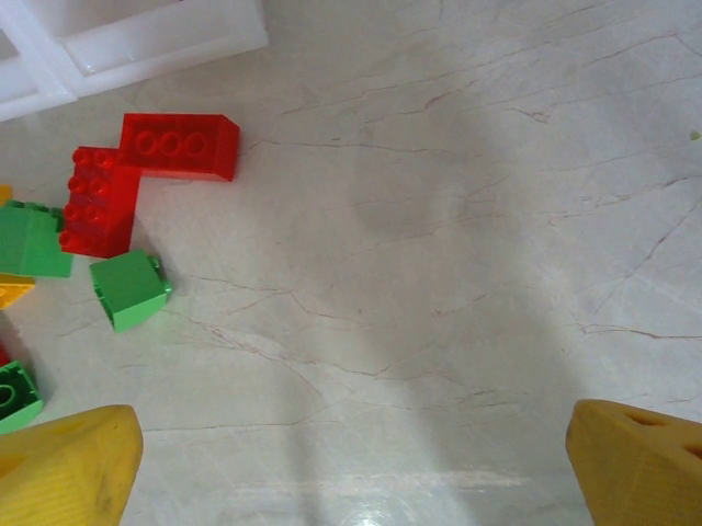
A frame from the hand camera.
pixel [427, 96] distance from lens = 21.9 centimeters
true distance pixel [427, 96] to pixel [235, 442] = 20.9 centimeters
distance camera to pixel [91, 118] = 27.5 centimeters
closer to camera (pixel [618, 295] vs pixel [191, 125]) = pixel [618, 295]
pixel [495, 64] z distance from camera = 21.1 centimeters
